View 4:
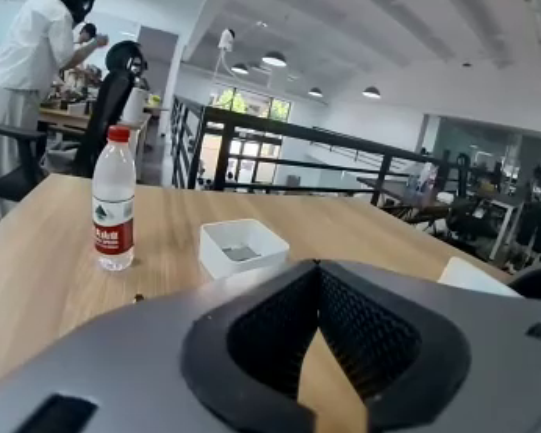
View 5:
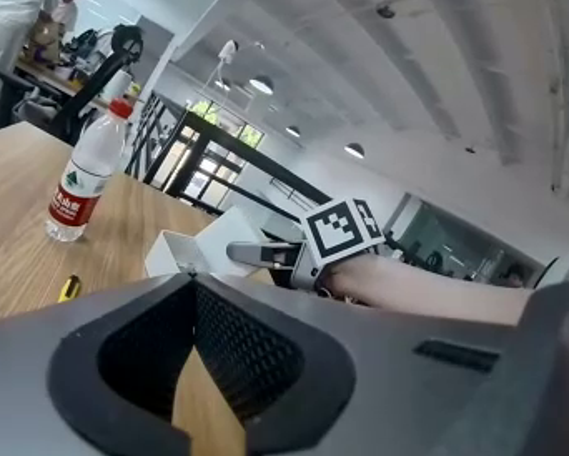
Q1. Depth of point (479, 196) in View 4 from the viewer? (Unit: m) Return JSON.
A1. {"result_m": 2.19}

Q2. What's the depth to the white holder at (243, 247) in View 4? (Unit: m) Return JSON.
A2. {"result_m": 0.52}

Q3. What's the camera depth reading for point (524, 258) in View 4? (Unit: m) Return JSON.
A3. {"result_m": 2.22}

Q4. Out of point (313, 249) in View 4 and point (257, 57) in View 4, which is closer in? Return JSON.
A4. {"result": "point (313, 249) in View 4"}

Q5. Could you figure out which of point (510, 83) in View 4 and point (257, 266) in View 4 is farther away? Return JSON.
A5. {"result": "point (510, 83) in View 4"}

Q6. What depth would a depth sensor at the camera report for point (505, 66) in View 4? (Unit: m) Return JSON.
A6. {"result_m": 2.75}

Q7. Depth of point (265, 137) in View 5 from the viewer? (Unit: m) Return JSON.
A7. {"result_m": 6.02}

